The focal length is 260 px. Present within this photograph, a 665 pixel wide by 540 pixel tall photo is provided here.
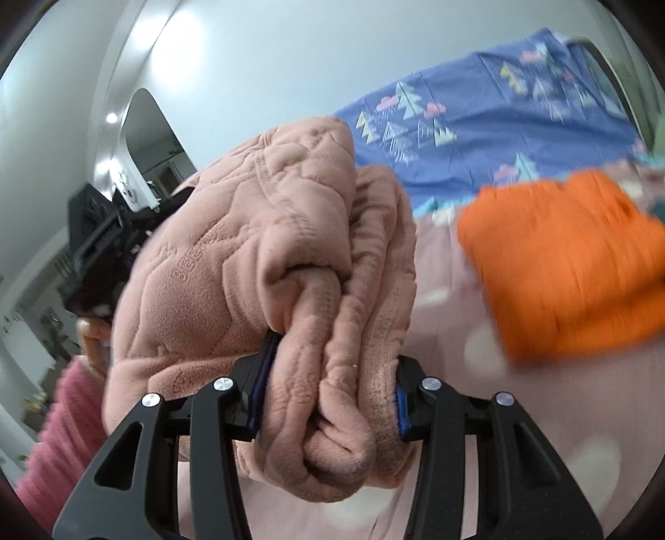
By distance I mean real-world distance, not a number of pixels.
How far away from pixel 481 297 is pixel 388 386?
27.0 cm

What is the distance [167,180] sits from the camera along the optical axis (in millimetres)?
3041

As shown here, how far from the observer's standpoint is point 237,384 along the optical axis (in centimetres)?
7.6

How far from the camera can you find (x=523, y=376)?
0.554ft

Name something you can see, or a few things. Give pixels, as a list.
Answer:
- pink dotted bedspread (540, 416)
- folded orange jacket (570, 256)

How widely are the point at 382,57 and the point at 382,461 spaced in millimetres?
1174

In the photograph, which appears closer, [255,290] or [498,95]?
[255,290]

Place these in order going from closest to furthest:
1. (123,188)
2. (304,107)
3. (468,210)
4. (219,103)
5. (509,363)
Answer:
(509,363) → (468,210) → (304,107) → (219,103) → (123,188)

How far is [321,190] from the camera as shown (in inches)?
4.48

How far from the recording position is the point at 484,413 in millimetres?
60

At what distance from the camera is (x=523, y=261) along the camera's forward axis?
0.191 metres

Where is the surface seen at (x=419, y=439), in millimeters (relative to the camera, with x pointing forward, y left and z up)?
(61, -27, -50)

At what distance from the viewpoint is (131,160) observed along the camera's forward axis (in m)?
2.227

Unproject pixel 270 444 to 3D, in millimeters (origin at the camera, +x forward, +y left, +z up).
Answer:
(65, 18, -54)

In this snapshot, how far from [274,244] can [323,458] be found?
78 millimetres

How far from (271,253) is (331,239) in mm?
25

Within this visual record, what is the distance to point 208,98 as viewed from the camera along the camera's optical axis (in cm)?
126.3

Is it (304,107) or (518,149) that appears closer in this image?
(518,149)
